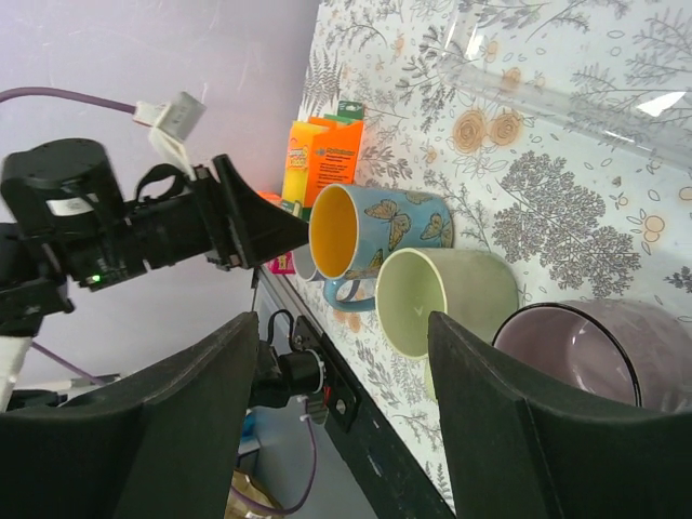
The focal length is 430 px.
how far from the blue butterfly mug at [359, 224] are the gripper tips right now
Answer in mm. 208 mm
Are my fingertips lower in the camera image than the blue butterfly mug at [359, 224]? yes
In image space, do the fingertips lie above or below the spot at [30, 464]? above
